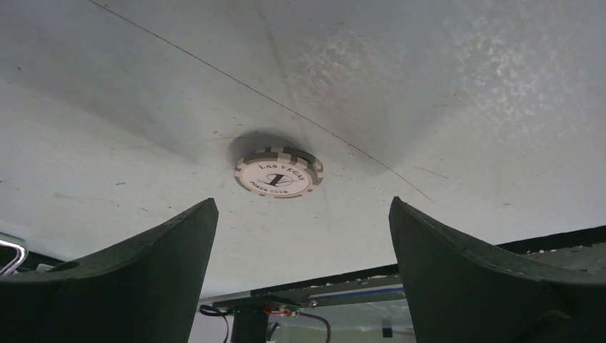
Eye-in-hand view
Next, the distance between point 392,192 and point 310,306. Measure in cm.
41.3 cm

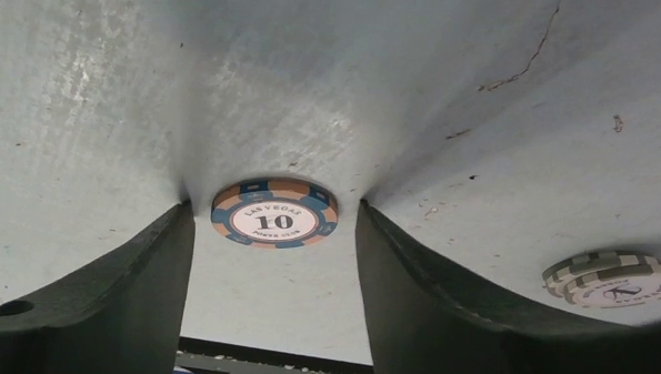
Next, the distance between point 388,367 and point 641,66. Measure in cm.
8.3 cm

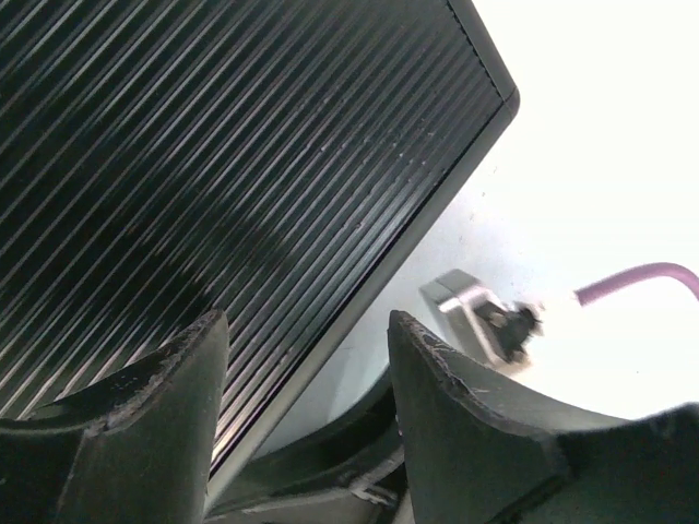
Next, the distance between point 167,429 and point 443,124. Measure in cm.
14.8 cm

